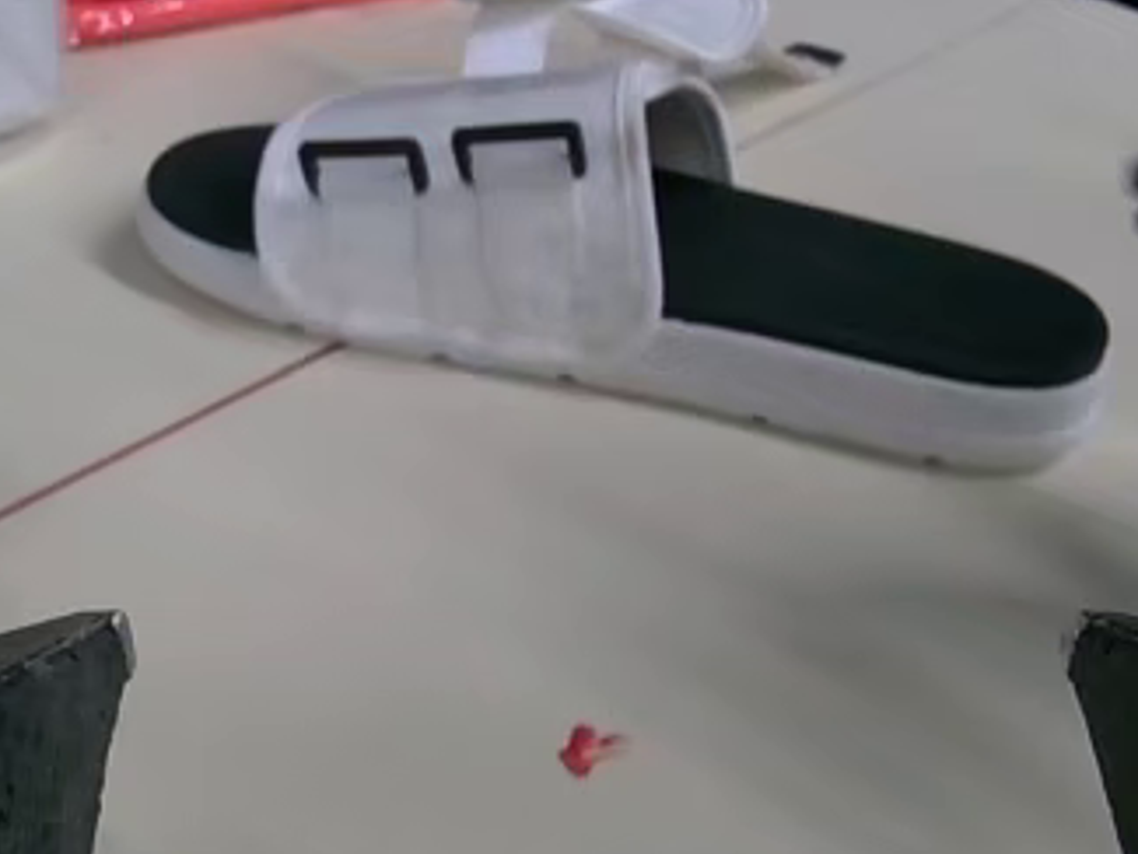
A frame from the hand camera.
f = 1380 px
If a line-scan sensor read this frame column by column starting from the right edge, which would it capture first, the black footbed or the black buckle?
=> the black footbed
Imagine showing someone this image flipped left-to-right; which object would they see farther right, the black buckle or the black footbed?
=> the black buckle
